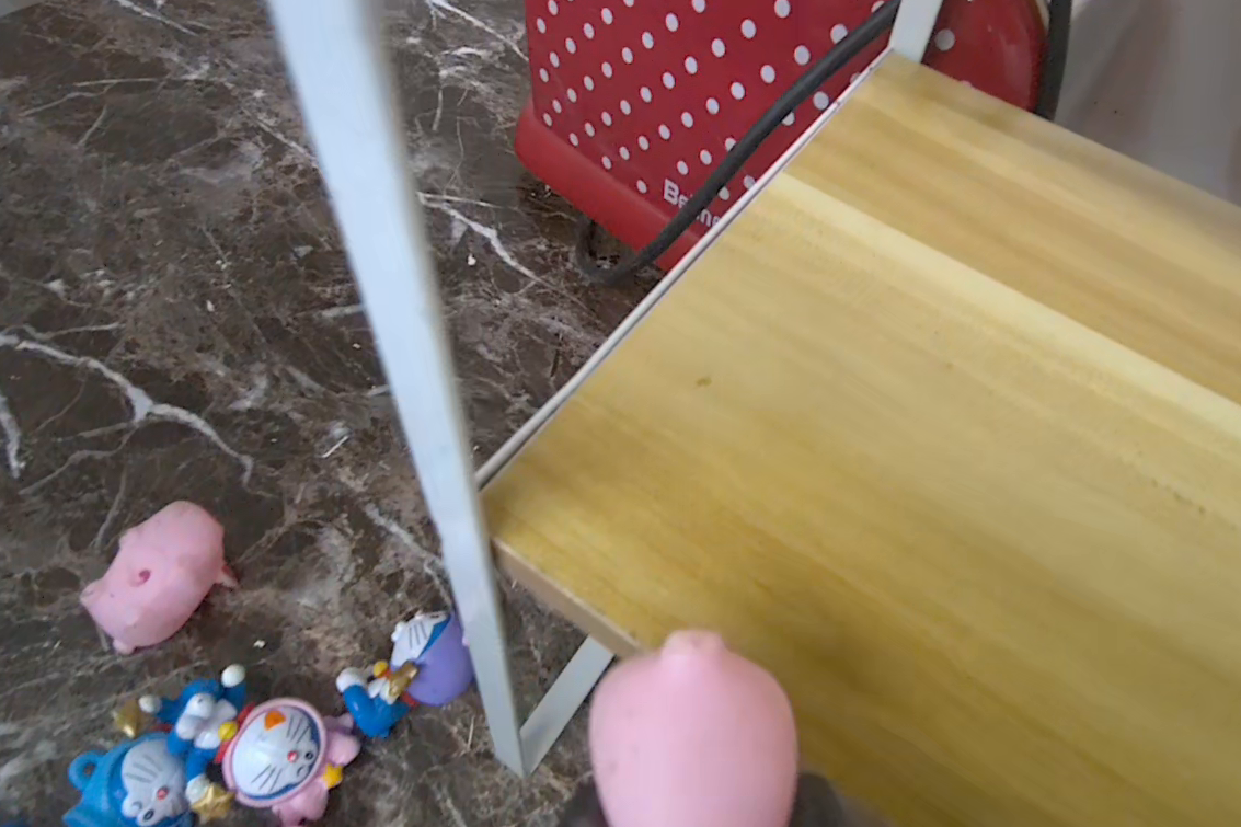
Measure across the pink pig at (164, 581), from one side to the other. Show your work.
Actual size ≈ 3.4 cm
Opposite edges: (126, 532), (190, 615)
Apparent size = √((190 − 126)² + (615 − 532)²) = 105 px
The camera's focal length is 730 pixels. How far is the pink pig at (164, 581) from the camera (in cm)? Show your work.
Distance = focal length × actual size ÷ apparent size = 730 × 3.4 ÷ 105 = 23.6 cm
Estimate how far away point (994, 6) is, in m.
0.239
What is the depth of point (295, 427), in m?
0.318
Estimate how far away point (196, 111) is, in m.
0.431
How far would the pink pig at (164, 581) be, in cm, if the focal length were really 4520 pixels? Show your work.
Distance = focal length × actual size ÷ apparent size = 4520 × 3.4 ÷ 105 = 146.4 cm
